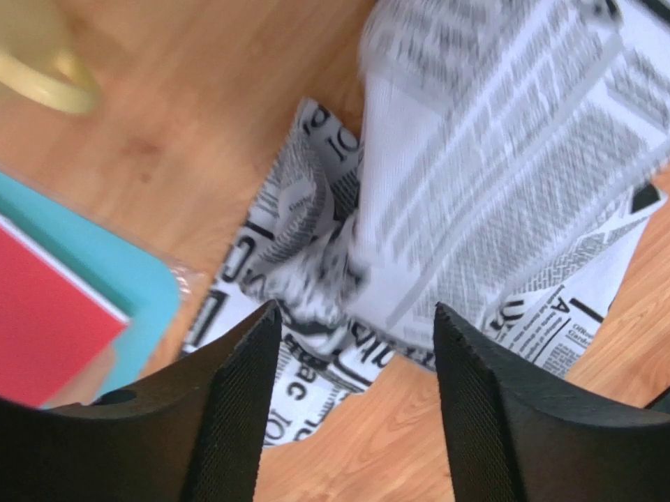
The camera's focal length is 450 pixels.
The photo places point (29,219) at a depth of 317 mm.
The distance of point (13,214) from point (96,63) is about 119 mm.
From where the picture was taken, point (624,385) is about 385 mm away.
Point (145,343) is at a depth of 355 mm.
Along the camera's viewing axis, point (584,279) is 324 mm out.
The distance of point (84,222) from point (29,219) is about 35 mm.
Point (13,214) sits 315 mm from the camera.
